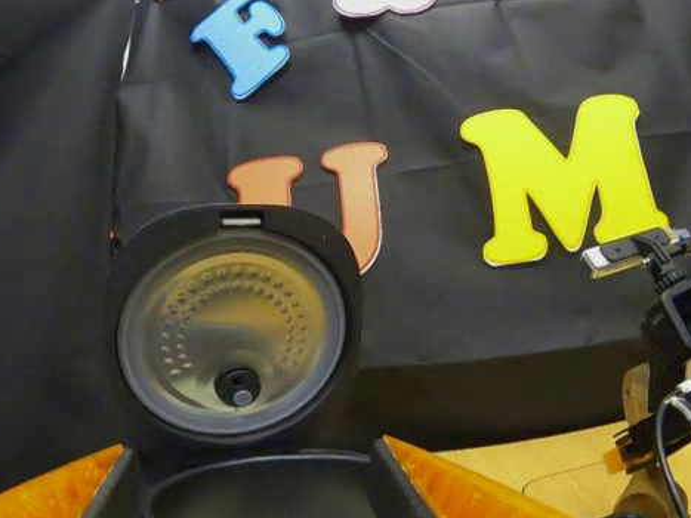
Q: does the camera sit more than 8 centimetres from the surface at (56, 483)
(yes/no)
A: yes
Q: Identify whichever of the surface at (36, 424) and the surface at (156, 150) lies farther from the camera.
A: the surface at (156, 150)
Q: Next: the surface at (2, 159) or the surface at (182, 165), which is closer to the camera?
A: the surface at (2, 159)
